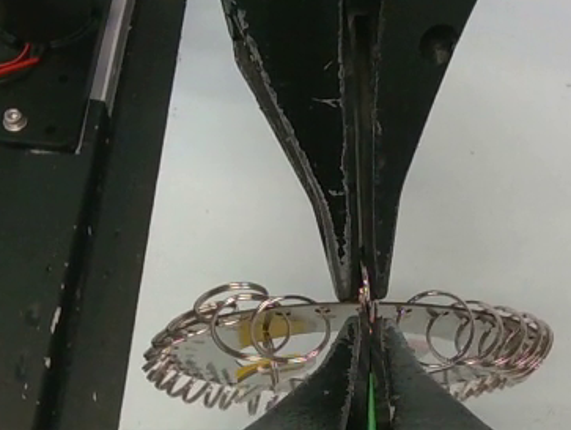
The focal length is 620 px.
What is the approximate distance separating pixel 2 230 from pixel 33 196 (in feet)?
0.091

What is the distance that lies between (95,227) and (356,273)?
0.282 meters

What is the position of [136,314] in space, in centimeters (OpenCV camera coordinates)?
(-8.8, 5.9, 37.9)

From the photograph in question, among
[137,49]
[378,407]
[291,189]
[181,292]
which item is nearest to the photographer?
[378,407]

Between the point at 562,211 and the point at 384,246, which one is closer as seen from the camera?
the point at 384,246

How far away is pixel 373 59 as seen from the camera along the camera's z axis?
120 millimetres

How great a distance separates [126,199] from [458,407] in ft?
1.170

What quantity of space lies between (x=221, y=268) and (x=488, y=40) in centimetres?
28.7

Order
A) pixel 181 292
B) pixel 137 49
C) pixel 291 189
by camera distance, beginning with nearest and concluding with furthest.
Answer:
1. pixel 181 292
2. pixel 291 189
3. pixel 137 49

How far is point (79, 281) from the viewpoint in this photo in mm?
389

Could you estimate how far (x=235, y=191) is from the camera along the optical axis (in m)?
0.416

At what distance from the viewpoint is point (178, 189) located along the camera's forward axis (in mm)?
415

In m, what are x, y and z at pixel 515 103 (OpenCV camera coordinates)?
(0.179, -0.088, 0.466)

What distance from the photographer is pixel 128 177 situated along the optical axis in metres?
0.425

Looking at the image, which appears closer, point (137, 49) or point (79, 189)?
point (79, 189)

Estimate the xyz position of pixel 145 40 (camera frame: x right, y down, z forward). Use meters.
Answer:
(-0.099, -0.125, 0.473)

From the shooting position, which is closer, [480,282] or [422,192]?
[480,282]

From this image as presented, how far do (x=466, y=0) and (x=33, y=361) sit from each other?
324 mm

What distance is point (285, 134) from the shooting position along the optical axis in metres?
0.136

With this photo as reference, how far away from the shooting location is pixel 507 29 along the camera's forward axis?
0.499 metres

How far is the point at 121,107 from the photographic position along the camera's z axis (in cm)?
45.0

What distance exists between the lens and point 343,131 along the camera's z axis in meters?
0.133
